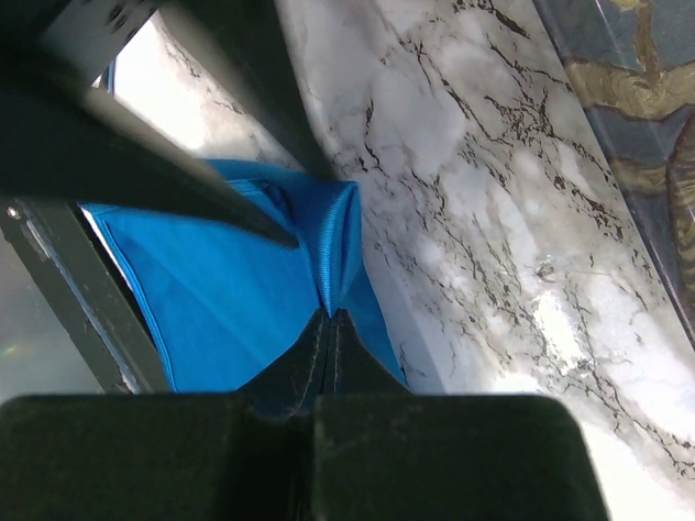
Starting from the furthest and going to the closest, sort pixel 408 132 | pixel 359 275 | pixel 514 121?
pixel 359 275, pixel 408 132, pixel 514 121

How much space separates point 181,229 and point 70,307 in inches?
8.57

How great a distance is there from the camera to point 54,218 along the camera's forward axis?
0.343 metres

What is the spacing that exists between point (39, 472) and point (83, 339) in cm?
43.2

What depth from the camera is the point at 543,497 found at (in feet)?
0.095

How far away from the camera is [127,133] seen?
0.086 metres

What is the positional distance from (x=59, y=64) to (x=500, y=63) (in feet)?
0.416

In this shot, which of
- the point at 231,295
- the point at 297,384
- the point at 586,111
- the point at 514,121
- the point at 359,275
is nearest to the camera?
the point at 297,384

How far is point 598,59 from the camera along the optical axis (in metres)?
0.119

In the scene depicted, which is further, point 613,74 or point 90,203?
point 613,74

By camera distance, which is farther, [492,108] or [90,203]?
[492,108]

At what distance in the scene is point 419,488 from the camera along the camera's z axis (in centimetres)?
3.0

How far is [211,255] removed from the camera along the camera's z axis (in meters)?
0.240

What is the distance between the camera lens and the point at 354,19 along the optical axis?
0.162m

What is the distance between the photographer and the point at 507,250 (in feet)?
0.542

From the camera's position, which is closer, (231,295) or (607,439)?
(607,439)

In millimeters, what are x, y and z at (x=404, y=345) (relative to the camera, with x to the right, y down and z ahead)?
(27, 41, 209)

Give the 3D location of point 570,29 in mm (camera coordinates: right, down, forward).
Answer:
(66, -68, 126)

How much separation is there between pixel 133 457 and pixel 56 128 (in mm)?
60

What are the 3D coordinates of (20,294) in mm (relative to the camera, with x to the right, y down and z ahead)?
(-332, 34, 435)

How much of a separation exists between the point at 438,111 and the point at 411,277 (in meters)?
0.071

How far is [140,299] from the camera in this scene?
0.306 meters
